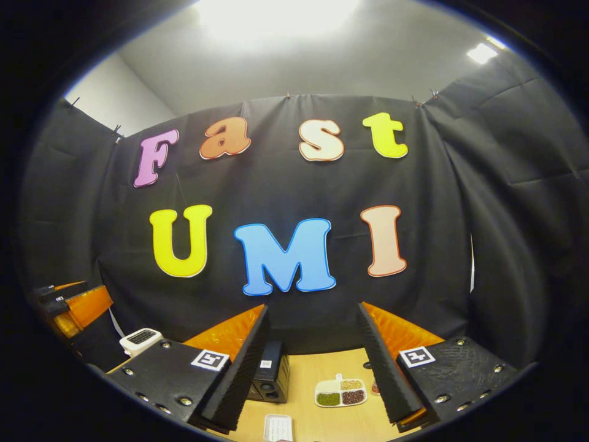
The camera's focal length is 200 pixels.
(1) Not the pixel distance, the real one: how far is the spot at (293,327) from the spot at (344,163), in inches? Tell me briefly.
Solution: Around 28.2 inches.
(2) How far into the scene is the spot at (344,182), counting from the camera, in inches? Tell me briefly.
Solution: 26.6 inches.
(3) How far is the oven at (271,371) from where the picture was taken, in inches? Tell me briefly.
Solution: About 14.1 inches from the camera.
